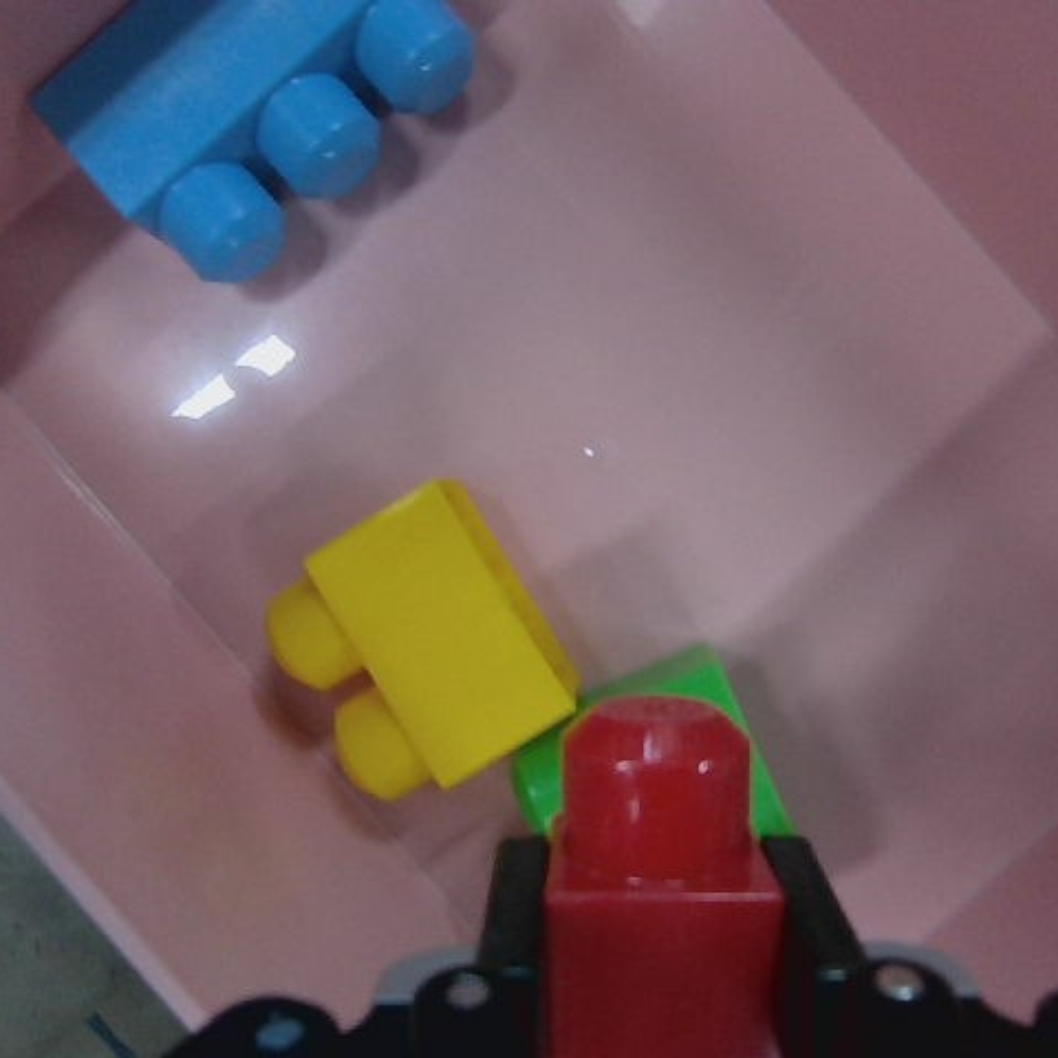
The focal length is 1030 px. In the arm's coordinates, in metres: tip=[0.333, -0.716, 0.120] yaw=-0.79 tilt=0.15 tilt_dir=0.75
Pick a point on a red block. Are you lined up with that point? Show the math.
Red block: at (664, 902)
Where the gripper would land: (653, 898)
Offset right in the picture ≈ 0.000 m
Offset up in the picture ≈ 0.008 m
Picture right, in the arm's axes = (cos(yaw), sin(yaw)) = (cos(-0.79), sin(-0.79)) = (0.704, -0.710)
Picture up, in the arm's axes = (-sin(yaw), cos(yaw)) = (0.710, 0.704)
Move = offset right · picture right + offset up · picture up = 0.000 · (0.704, -0.710) + 0.008 · (0.710, 0.704) = (0.006, 0.006) m
New position = tip + move = (0.333, -0.716) + (0.006, 0.006) = (0.339, -0.710) m
Length of the move = √(0.006² + 0.006²) = 0.008 m
Lined up (within 0.02 m)? 0.008 < 0.02, so yes
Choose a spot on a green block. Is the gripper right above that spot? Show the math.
Green block: at (693, 673)
Where the gripper would land: (653, 898)
Offset right in the picture ≈ 0.016 m
Offset up in the picture ≈ 0.026 m
Picture right, in the arm's axes = (cos(yaw), sin(yaw)) = (cos(-0.79), sin(-0.79)) = (0.704, -0.710)
Picture up, in the arm's axes = (-sin(yaw), cos(yaw)) = (0.710, 0.704)
Move = offset right · picture right + offset up · picture up = 0.016 · (0.704, -0.710) + 0.026 · (0.710, 0.704) = (0.030, 0.007) m
New position = tip + move = (0.333, -0.716) + (0.030, 0.007) = (0.363, -0.709) m
Length of the move = √(0.030² + 0.007²) = 0.031 m
Lined up (within 0.02 m)? 0.031 ≥ 0.02, so no
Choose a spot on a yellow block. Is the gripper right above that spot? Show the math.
Yellow block: at (428, 605)
Where the gripper would land: (653, 898)
Offset right in the picture ≈ -0.046 m
Offset up in the picture ≈ 0.044 m
Picture right, in the arm's axes = (cos(yaw), sin(yaw)) = (cos(-0.79), sin(-0.79)) = (0.704, -0.710)
Picture up, in the arm's axes = (-sin(yaw), cos(yaw)) = (0.710, 0.704)
Move = offset right · picture right + offset up · picture up = -0.046 · (0.704, -0.710) + 0.044 · (0.710, 0.704) = (-0.001, 0.064) m
New position = tip + move = (0.333, -0.716) + (-0.001, 0.064) = (0.332, -0.652) m
Length of the move = √((-0.001)² + 0.064²) = 0.064 m
Lined up (within 0.02 m)? 0.064 ≥ 0.02, so no
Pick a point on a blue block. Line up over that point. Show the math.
Blue block: at (208, 93)
Where the gripper would land: (653, 898)
Offset right in the picture ≈ -0.096 m
Offset up in the picture ≈ 0.168 m
Picture right, in the arm's axes = (cos(yaw), sin(yaw)) = (cos(-0.79), sin(-0.79)) = (0.704, -0.710)
Picture up, in the arm's axes = (-sin(yaw), cos(yaw)) = (0.710, 0.704)
Move = offset right · picture right + offset up · picture up = -0.096 · (0.704, -0.710) + 0.168 · (0.710, 0.704) = (0.052, 0.186) m
New position = tip + move = (0.333, -0.716) + (0.052, 0.186) = (0.385, -0.530) m
Length of the move = √(0.052² + 0.186²) = 0.193 m
Lined up already (within 0.02 m)? 0.193 ≥ 0.02, so no
